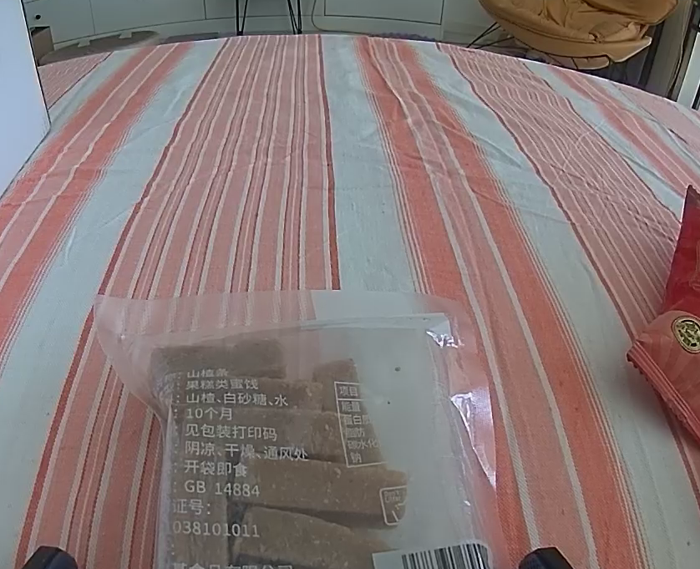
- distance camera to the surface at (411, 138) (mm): 268
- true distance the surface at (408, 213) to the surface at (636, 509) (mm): 139
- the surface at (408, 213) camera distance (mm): 210
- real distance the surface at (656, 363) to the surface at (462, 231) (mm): 92
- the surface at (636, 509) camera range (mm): 118
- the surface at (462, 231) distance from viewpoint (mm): 205
